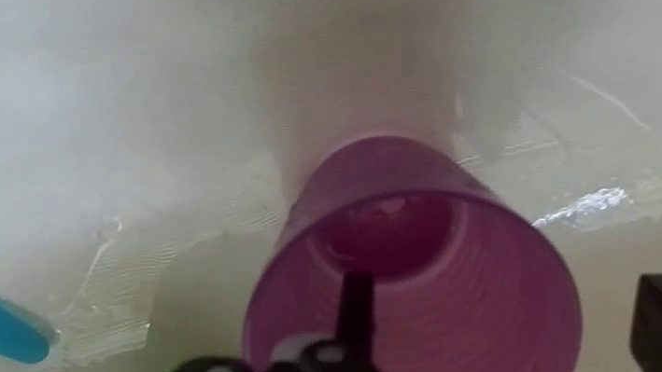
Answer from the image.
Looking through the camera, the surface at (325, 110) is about 22 cm away.
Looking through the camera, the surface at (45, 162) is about 22 cm away.
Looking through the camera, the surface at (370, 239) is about 23 cm away.
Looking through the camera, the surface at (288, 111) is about 22 cm away.
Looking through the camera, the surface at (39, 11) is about 20 cm away.
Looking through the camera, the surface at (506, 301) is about 18 cm away.
